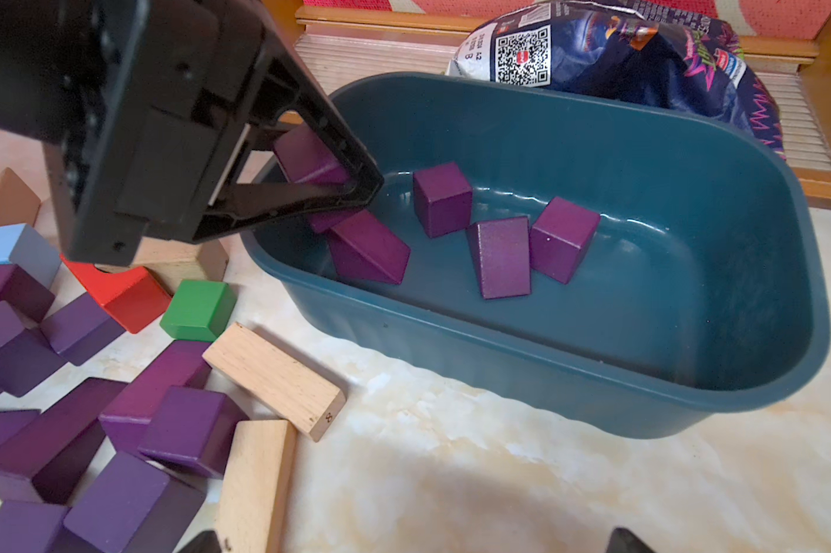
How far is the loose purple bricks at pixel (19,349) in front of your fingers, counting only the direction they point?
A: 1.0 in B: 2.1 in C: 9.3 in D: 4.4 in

D

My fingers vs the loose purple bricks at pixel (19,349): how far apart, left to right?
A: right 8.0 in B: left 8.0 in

B

